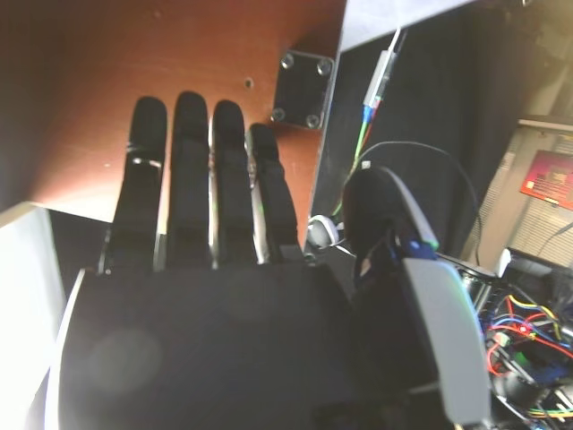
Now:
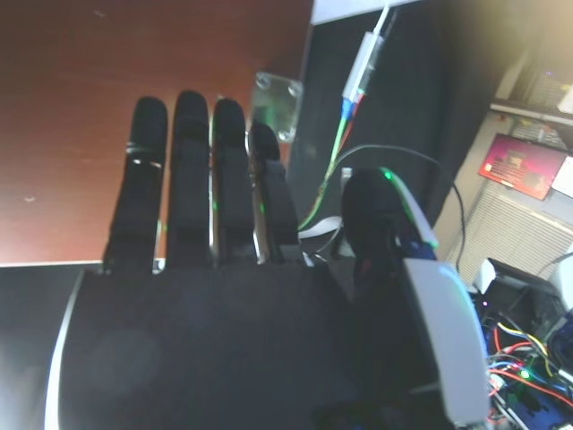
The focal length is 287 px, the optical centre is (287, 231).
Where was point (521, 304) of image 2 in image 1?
[540, 288]
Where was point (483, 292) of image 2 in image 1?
[499, 276]
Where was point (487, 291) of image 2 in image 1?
[503, 275]
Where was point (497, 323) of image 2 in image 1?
[508, 295]
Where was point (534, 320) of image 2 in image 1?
[550, 299]
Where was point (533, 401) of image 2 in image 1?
[539, 359]
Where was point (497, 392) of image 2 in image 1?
[502, 348]
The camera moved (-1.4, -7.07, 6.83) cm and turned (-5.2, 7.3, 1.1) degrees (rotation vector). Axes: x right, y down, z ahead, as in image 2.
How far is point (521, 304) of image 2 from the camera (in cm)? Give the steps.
Same point in image 1: (540, 288)
Lens distortion: too large to triangulate
Depth by eye ≈ 41.2 cm
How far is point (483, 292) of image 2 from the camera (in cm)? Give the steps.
Same point in image 1: (499, 276)
Lens distortion: too large to triangulate
Depth by eye ≈ 43.2 cm
